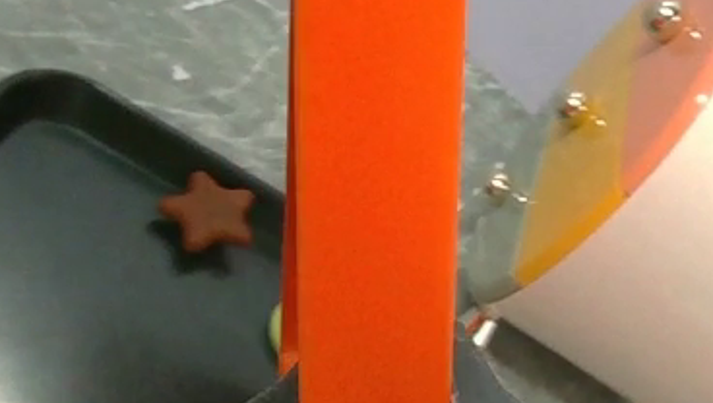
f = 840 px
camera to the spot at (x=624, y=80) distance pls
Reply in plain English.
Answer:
18.0 inches.
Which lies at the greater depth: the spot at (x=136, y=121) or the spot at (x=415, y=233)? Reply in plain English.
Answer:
The farther one is the spot at (x=136, y=121).
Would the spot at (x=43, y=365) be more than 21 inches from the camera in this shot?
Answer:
No
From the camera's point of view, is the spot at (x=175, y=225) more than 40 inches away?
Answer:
No
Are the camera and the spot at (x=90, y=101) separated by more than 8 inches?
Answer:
Yes
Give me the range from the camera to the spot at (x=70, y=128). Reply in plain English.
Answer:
That's 18.8 inches.
